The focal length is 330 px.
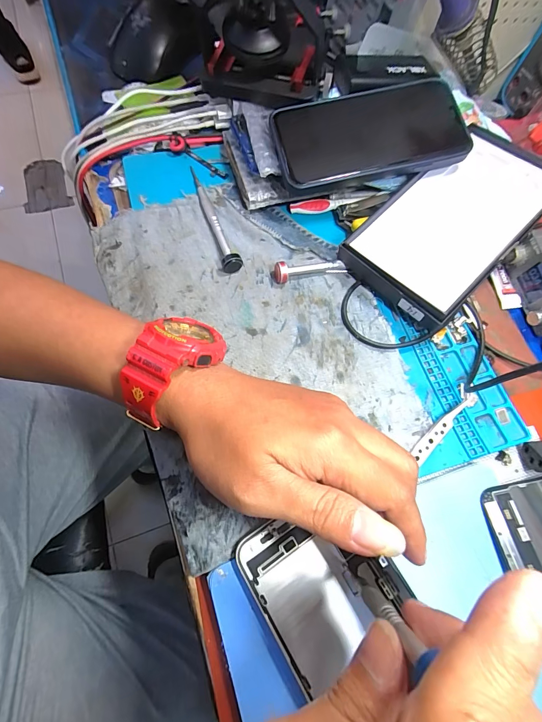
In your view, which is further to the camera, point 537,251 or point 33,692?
point 33,692

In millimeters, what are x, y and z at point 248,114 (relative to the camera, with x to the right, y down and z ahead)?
(-21, -231, 311)

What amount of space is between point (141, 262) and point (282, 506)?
0.757 feet

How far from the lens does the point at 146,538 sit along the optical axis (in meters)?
0.924

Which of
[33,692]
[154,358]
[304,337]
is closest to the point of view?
[154,358]

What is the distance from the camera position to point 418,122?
11.14 inches

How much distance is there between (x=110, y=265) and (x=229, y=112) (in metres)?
0.197

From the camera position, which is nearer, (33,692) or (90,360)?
(90,360)

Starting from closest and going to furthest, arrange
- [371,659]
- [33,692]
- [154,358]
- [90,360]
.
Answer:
1. [371,659]
2. [154,358]
3. [90,360]
4. [33,692]

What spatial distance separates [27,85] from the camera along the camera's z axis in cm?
163.1

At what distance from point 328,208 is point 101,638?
0.552 metres

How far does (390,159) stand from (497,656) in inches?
12.08

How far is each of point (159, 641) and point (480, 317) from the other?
523 mm

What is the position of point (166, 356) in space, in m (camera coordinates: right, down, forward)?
(-0.058, -0.003, 0.184)

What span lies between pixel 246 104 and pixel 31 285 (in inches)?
9.89

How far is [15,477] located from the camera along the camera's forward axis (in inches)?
15.65

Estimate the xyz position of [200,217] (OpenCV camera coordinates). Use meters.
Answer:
(-0.065, -0.132, 0.305)

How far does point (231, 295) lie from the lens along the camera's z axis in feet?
0.916

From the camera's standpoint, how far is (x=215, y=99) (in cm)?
32.2

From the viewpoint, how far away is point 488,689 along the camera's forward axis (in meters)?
0.078

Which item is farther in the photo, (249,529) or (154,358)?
(249,529)

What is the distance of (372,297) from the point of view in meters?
0.288

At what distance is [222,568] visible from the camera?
0.205 metres
